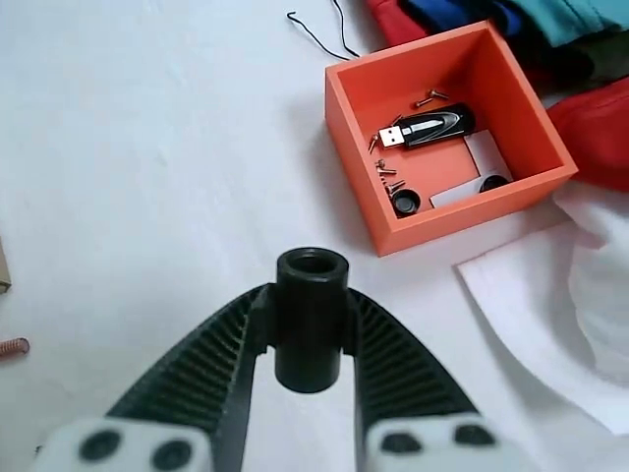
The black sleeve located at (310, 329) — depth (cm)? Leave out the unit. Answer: 13.1
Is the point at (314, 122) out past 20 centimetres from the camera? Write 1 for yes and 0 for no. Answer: 1
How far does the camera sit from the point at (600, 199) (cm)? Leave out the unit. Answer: 23.0
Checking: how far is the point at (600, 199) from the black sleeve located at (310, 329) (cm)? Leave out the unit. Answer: 18.4
